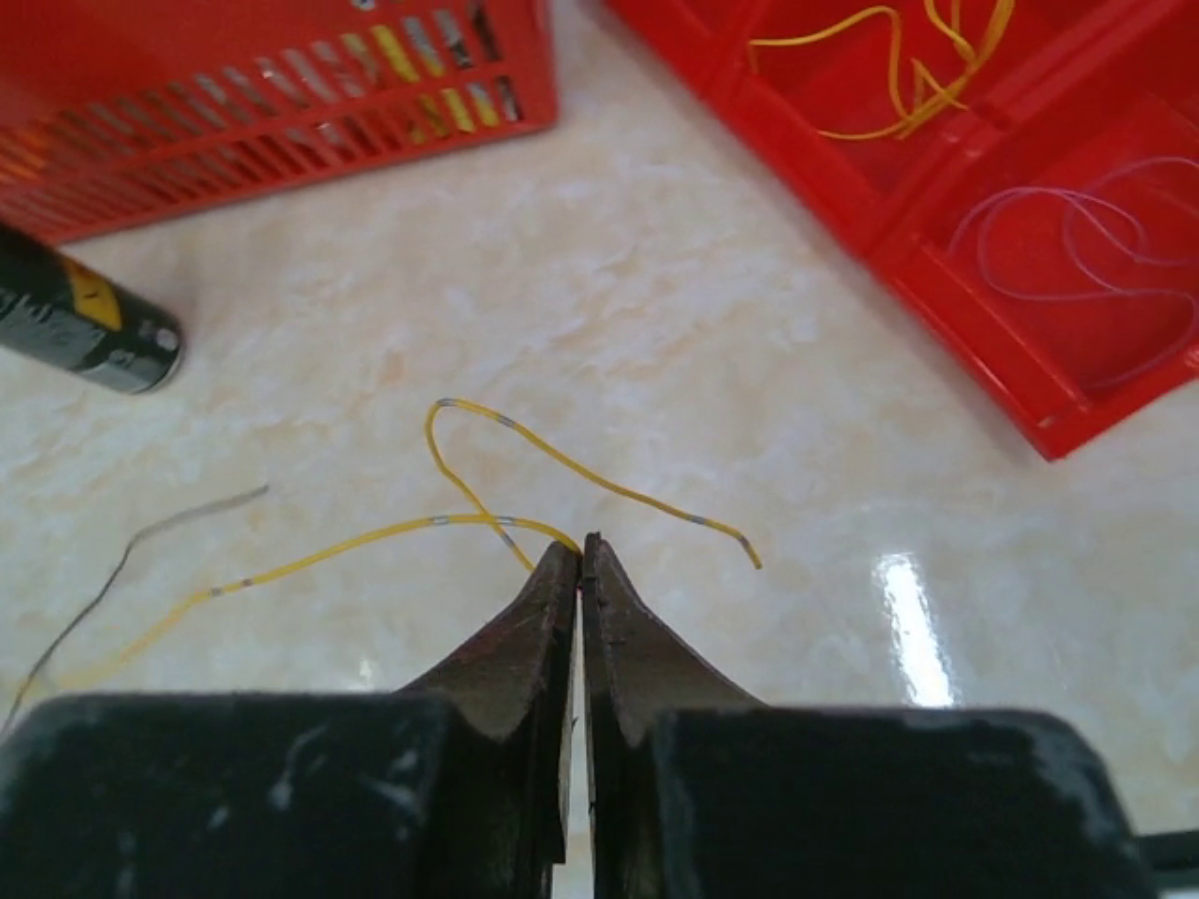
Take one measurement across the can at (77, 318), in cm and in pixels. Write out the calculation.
Physical span ≈ 5.3 cm
Opposite edges: (54, 365), (99, 275)
Span in pixels = √((99 − 54)² + (365 − 275)²) = 101 px
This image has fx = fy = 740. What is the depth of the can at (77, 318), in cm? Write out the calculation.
Distance from the camera = focal length × physical span / span in pixels = 740 × 5.3 / 101 = 38.8 cm
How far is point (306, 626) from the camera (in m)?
0.385
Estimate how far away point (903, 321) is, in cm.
35.7
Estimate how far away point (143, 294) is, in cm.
45.8
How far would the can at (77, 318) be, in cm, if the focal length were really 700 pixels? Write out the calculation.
Distance from the camera = focal length × physical span / span in pixels = 700 × 5.3 / 101 = 36.7 cm
